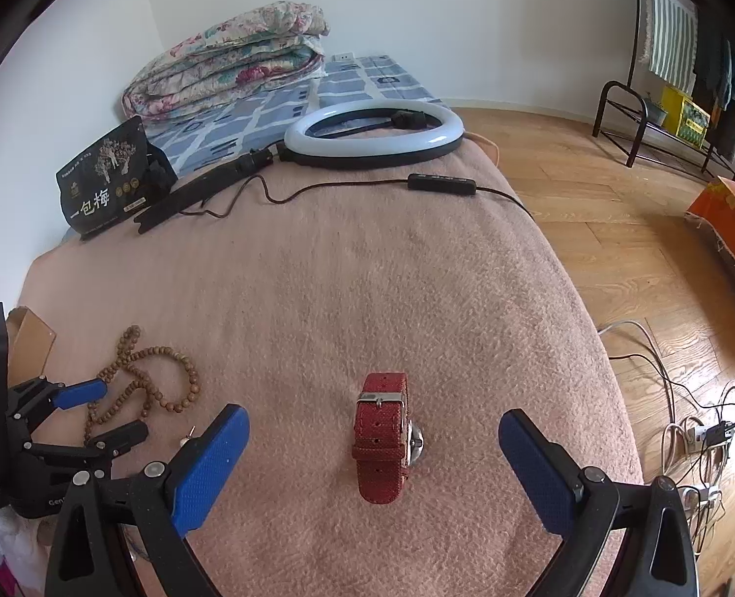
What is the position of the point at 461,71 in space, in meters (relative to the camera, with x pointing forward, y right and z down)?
(1.128, 0.454, -1.128)

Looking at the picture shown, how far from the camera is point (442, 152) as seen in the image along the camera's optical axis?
32.9 centimetres

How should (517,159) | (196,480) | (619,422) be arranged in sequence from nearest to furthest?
(196,480) < (619,422) < (517,159)

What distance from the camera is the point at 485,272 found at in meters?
0.216

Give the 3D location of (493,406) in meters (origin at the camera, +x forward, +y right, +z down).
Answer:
(0.158, 0.074, 0.062)

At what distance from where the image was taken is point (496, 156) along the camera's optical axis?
0.372 metres

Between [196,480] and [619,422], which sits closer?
[196,480]

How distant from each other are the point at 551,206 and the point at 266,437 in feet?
3.055

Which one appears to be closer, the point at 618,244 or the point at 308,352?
the point at 308,352

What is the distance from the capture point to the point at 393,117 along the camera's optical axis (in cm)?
39.3

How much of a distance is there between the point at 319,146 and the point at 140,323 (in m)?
0.273

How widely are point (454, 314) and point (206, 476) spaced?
172 millimetres

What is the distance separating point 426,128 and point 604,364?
0.379m

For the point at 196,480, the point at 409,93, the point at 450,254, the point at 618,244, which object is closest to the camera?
the point at 196,480

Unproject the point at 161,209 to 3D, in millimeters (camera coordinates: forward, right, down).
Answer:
(326, -276, -125)

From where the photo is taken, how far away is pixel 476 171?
0.312 meters

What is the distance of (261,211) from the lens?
302mm

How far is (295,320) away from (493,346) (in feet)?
0.445

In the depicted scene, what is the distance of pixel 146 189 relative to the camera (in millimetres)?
351

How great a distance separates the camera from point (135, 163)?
1.063 ft

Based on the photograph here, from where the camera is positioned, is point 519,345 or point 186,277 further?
point 186,277

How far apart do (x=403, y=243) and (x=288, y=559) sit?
0.788ft

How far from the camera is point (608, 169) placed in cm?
89.8
